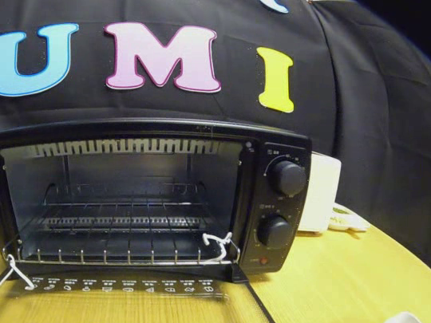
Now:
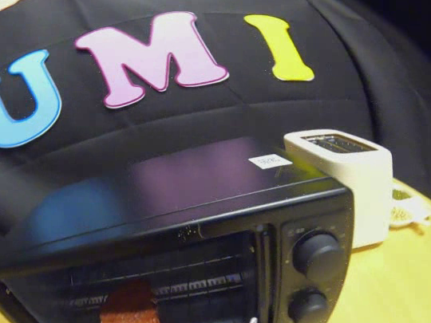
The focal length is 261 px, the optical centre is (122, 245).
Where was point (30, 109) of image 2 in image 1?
[39, 69]
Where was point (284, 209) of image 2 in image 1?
[267, 134]
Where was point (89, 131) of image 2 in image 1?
[81, 102]
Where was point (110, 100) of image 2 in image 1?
[112, 81]
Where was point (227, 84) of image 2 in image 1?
[216, 96]
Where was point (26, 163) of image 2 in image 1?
[12, 114]
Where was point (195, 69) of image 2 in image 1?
[195, 77]
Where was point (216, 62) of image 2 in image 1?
[215, 76]
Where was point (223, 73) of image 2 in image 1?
[216, 87]
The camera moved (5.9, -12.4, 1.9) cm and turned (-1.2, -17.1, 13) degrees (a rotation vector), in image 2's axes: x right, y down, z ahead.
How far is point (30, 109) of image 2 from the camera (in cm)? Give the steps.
Same point in image 1: (39, 69)
Lens distortion: too large to triangulate
Depth ≈ 60.8 cm
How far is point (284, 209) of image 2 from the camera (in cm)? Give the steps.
Same point in image 1: (267, 134)
Lens distortion: too large to triangulate
Depth ≈ 12.7 cm
